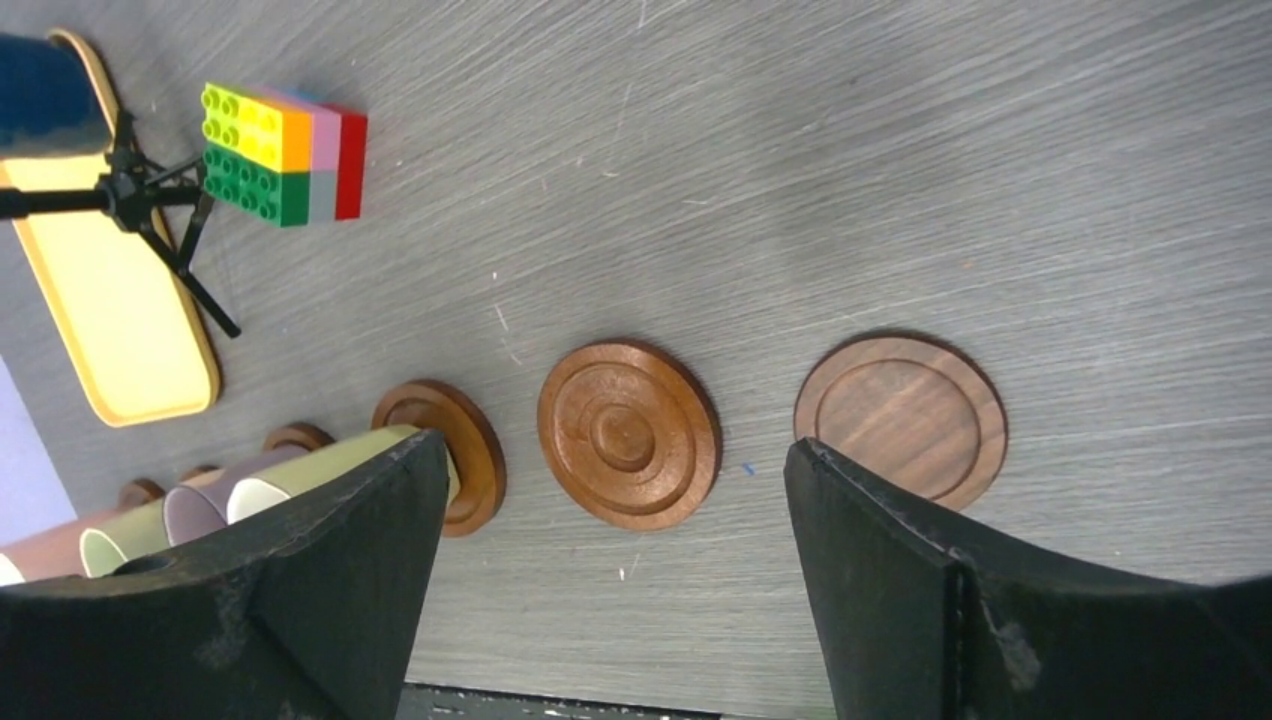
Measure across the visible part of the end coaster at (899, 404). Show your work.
True size: about 8.6 cm
Opposite edges: (816, 366), (1004, 456)
Size in the image = sqrt((1004 - 816)^2 + (456 - 366)^2) = 208 px
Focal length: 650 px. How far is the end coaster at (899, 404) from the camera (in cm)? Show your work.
Distance from the camera = focal length * true size / size in the image = 650 * 8.6 / 208 = 26.9 cm
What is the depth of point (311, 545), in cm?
8.5
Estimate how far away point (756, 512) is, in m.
0.34
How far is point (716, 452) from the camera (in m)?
0.33
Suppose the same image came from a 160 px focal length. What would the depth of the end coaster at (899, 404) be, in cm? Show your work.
Distance from the camera = focal length * true size / size in the image = 160 * 8.6 / 208 = 6.6 cm
